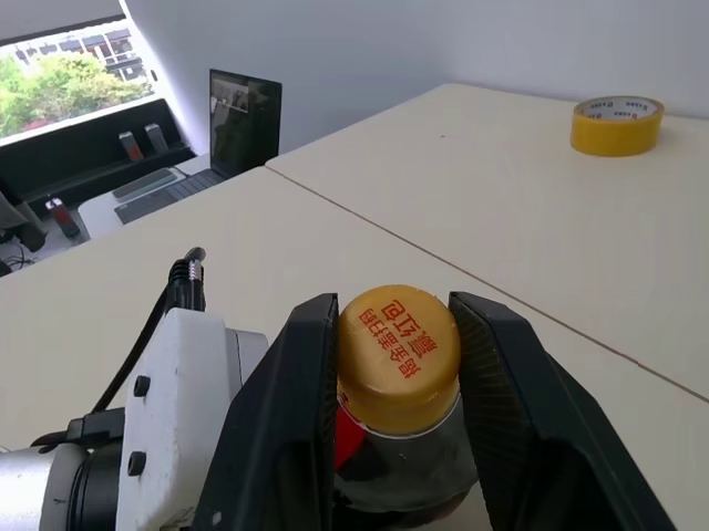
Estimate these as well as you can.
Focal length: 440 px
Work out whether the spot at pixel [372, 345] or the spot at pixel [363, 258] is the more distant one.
the spot at pixel [363, 258]
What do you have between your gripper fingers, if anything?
A jar with a yellow-orange lid.
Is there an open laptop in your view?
Yes, in the background.
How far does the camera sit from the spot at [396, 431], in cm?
9.2 cm
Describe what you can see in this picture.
A black two-fingered gripper holds a dark container with a yellow-orange lid bearing red characters over a pale table, with a roll of yellow tape on the table and an open laptop and a window in the background.
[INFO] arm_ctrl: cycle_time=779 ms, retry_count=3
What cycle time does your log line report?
779 ms
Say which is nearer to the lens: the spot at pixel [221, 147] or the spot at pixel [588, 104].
the spot at pixel [588, 104]
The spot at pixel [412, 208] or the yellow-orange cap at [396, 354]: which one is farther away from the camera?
the spot at pixel [412, 208]
